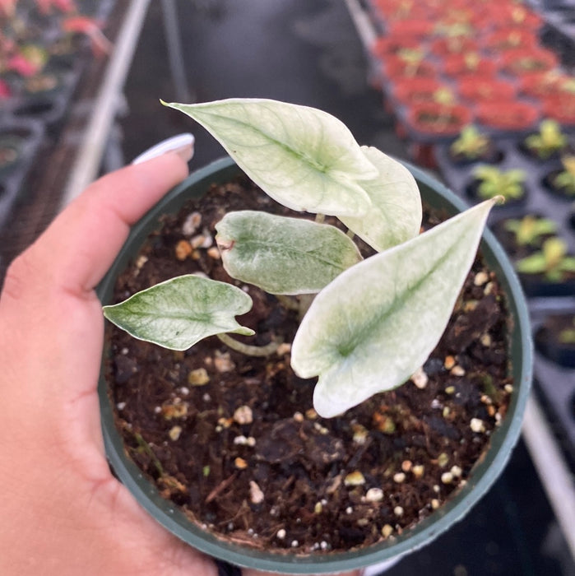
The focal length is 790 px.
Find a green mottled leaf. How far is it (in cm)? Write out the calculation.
Pixel: (385, 313)
Edge pixels: (314, 406), (492, 200)
Apparent size = sqrt((492 - 314)^2 + (406 - 200)^2) = 272 px
True size: about 5.3 cm
Depth = focal length * true size / apparent size = 790 * 5.3 / 272 = 15.4 cm
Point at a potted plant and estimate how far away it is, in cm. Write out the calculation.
Pixel: (303, 426)
Edge pixels: (283, 104), (316, 571)
Apparent size = sqrt((316 - 283)^2 + (571 - 104)^2) = 468 px
True size: about 11.5 cm
Depth = focal length * true size / apparent size = 790 * 11.5 / 468 = 19.4 cm
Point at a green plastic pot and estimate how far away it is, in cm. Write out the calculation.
Pixel: (377, 550)
Edge pixels: (101, 415), (526, 401)
Apparent size = sqrt((526 - 101)^2 + (415 - 401)^2) = 425 px
True size: about 10.3 cm
Depth = focal length * true size / apparent size = 790 * 10.3 / 425 = 19.1 cm
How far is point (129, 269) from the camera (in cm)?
21.9
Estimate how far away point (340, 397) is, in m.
0.152
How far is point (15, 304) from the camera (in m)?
0.222
